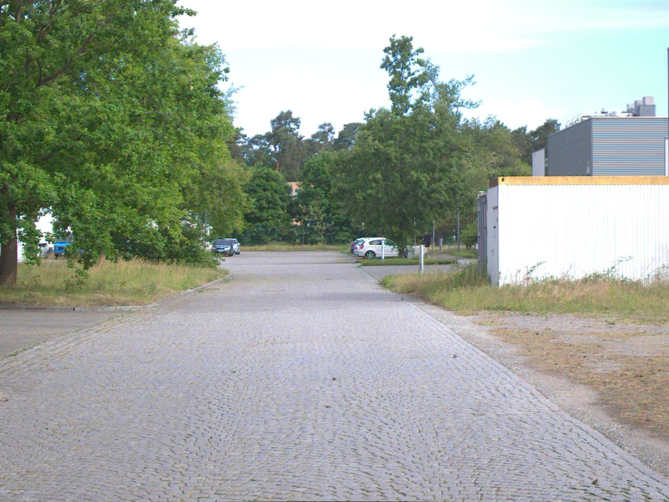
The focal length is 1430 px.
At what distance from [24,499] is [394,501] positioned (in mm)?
2174

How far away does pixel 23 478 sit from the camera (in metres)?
9.13

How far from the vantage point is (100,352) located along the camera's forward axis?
63.0 ft

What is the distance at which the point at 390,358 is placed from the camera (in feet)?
57.6

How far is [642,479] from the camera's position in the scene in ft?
29.8

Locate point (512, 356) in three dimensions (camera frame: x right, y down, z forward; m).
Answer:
(2.21, 1.29, 17.77)

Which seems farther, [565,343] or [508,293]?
[508,293]

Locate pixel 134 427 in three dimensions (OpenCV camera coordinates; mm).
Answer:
(-1616, 1416, 11556)

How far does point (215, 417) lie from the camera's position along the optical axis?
12.0 metres

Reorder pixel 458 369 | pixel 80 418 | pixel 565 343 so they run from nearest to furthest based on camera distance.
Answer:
pixel 80 418 → pixel 458 369 → pixel 565 343

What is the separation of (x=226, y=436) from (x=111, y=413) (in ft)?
6.41

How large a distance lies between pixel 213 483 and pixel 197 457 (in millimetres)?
1007

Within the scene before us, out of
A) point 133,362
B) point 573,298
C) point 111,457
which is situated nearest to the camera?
point 111,457

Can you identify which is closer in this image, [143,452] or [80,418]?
[143,452]

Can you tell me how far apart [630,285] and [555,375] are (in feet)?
51.7

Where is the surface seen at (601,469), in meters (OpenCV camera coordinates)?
(1.73, 1.40, 9.28)

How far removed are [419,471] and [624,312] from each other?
17626 mm

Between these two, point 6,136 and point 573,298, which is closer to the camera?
point 573,298

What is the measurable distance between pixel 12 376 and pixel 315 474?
759 centimetres

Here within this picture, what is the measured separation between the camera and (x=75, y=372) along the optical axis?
1628cm

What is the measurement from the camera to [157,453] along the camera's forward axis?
10.1 metres

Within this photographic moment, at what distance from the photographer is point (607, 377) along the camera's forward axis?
50.4ft

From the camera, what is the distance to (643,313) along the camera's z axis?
86.1 feet
